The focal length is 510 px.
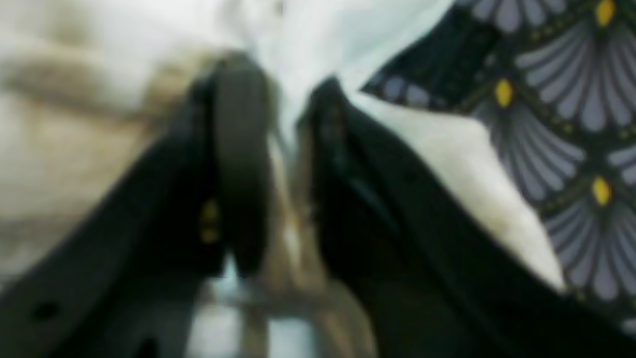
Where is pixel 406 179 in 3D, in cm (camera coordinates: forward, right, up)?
(8.0, 1.3, 0.0)

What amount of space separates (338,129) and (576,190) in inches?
2.43

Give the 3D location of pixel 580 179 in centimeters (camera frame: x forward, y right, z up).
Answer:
(11.9, 5.9, 0.0)

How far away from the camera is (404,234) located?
2.84 inches

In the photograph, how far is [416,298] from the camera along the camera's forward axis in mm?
71

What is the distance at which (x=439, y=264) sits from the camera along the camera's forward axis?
0.066 m

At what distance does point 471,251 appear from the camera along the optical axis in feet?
0.224

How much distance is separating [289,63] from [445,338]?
0.066m

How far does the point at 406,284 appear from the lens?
2.90 inches

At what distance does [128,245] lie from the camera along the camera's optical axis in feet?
0.222

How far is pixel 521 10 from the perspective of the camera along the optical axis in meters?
0.113

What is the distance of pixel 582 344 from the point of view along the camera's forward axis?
56 millimetres

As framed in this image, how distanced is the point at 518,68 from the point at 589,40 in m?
0.016

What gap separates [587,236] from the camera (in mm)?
121

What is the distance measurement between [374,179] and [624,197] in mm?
71

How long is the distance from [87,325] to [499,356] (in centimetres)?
4.4

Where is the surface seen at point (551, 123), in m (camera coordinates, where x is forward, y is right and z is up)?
(0.117, 0.052, 0.013)
